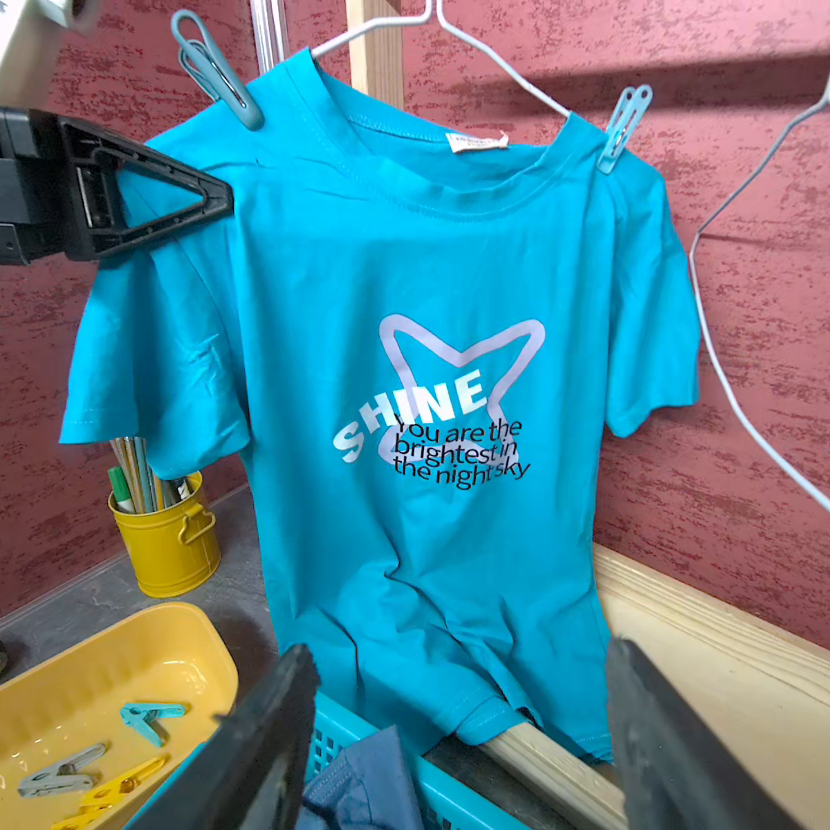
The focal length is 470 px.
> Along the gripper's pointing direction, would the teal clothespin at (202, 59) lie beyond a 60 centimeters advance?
No.
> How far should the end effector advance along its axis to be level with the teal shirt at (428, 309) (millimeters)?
Estimated 309 millimeters.
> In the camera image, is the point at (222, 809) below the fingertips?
Yes.
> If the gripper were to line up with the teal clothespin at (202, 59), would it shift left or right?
Going by the photo, left.
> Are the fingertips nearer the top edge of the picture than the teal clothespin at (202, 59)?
No.
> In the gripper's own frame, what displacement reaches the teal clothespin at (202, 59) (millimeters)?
Move 144 millimeters left, 134 millimeters up and 249 millimeters forward.
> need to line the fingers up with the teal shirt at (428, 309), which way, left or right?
I'd say left.
